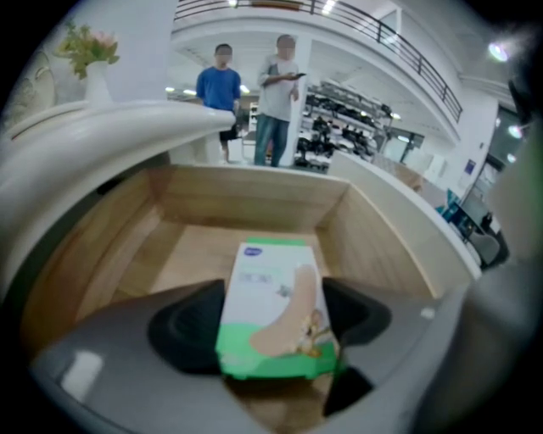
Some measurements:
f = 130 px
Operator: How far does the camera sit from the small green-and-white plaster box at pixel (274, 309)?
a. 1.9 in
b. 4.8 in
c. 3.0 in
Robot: c
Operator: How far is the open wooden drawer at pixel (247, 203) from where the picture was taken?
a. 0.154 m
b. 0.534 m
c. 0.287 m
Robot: a
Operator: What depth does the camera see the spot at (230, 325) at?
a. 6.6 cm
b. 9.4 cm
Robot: a
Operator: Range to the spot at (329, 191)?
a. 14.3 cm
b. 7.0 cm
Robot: a
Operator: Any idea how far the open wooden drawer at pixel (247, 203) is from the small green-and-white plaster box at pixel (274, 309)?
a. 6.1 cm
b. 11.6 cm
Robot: b
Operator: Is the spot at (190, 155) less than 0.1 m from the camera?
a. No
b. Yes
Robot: a
